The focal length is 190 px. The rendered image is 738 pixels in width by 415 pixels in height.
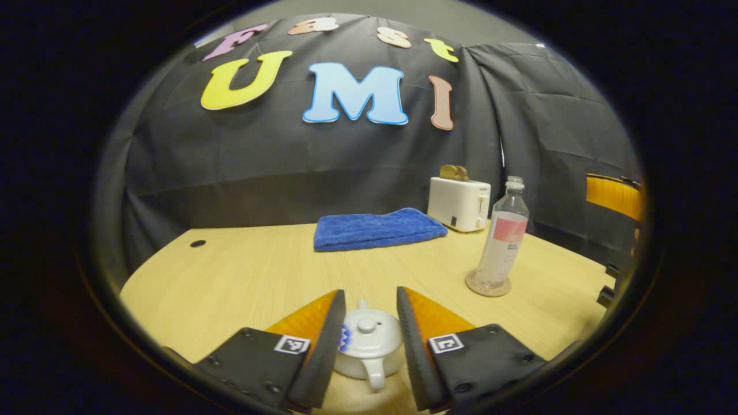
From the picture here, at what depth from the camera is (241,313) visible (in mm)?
192

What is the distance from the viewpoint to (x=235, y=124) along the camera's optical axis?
454 mm

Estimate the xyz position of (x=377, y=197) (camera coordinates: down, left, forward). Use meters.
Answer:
(-0.064, -0.042, 0.666)

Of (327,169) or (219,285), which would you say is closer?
(219,285)

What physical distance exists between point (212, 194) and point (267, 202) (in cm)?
23.3

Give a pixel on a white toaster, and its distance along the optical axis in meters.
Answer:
[458,203], 0.513 meters

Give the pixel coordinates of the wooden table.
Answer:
(242,276)

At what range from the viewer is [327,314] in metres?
0.10

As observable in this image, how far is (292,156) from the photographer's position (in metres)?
0.55

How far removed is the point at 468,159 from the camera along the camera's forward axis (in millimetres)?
741

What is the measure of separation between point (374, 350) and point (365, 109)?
0.72m

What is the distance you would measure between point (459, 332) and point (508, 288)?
0.29 meters

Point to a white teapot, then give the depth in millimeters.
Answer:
(369, 345), 107 millimeters

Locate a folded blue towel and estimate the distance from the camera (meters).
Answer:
[377,229], 0.502 meters

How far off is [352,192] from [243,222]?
1.380 feet

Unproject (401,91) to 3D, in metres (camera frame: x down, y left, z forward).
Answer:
(-0.567, -0.144, 0.593)

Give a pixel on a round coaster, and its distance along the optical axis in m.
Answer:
(488, 286), 0.254 m

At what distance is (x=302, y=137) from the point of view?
0.55 metres

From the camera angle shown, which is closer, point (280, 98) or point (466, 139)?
point (280, 98)

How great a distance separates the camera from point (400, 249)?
1.463 ft

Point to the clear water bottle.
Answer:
(501, 233)

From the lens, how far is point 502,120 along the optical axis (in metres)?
0.68

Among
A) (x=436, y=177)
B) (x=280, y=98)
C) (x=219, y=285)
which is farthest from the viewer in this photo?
(x=436, y=177)
